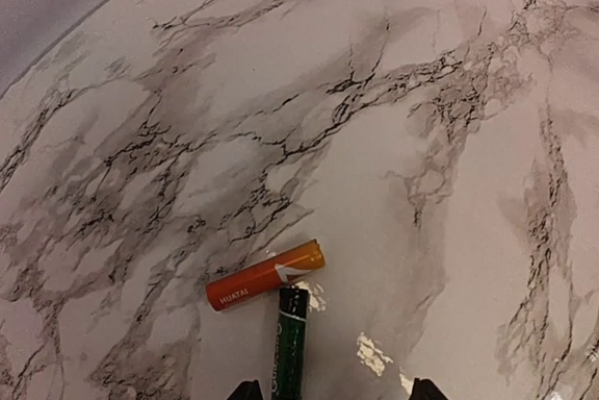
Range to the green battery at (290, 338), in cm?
11.1 cm
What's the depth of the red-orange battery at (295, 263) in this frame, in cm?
11.8 cm
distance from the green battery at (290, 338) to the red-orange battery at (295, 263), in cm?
2.5 cm
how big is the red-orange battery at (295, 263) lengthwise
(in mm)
42 mm
